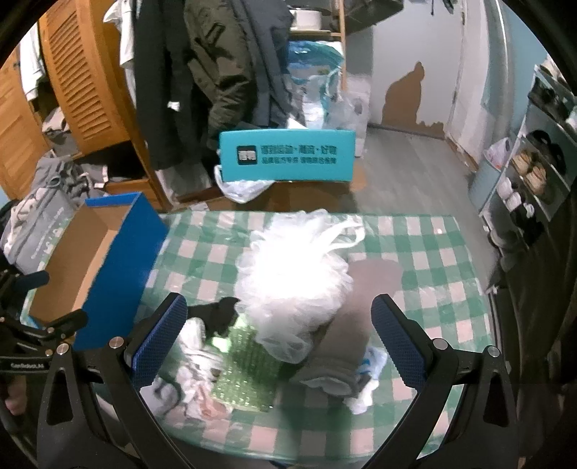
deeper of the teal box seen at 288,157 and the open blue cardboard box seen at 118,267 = teal box
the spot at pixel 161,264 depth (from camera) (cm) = 35
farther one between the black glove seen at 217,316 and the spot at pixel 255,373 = black glove seen at 217,316
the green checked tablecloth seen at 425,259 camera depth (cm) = 33
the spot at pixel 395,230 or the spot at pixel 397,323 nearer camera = spot at pixel 397,323
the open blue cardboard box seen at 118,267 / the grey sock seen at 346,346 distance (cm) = 33
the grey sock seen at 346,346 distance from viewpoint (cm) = 21
